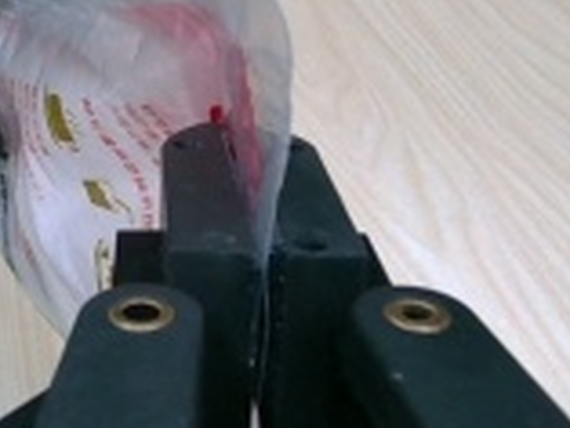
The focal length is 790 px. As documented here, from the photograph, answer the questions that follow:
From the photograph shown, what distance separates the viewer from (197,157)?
10.1 cm

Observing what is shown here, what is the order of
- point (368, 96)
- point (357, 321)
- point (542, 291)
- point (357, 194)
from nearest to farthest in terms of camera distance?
point (357, 321), point (542, 291), point (357, 194), point (368, 96)

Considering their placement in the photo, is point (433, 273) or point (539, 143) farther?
point (539, 143)

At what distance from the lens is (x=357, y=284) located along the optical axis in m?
0.081

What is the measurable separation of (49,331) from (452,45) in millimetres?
279

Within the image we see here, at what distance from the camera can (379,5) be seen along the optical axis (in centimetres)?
48.8

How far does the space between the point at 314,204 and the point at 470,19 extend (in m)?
0.421

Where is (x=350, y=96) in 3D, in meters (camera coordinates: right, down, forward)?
(0.034, -0.064, 0.433)

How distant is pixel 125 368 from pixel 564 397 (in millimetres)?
290

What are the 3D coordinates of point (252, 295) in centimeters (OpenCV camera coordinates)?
(-0.4, 0.8, 8.2)

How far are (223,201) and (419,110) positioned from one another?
13.73 inches

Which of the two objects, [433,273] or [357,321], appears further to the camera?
[433,273]

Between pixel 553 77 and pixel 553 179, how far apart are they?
0.255ft

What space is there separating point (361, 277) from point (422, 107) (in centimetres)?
36.0

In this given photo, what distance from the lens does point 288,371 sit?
0.084m

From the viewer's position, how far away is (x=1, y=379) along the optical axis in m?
0.313

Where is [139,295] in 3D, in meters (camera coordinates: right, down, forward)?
(-0.014, 0.008, 0.074)

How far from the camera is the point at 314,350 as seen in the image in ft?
0.272

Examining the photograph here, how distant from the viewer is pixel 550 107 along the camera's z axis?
17.03 inches

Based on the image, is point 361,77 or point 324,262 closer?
point 324,262

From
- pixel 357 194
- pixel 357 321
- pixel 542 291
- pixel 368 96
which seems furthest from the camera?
pixel 368 96

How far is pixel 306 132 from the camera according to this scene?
412mm

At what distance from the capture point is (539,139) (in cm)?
41.6
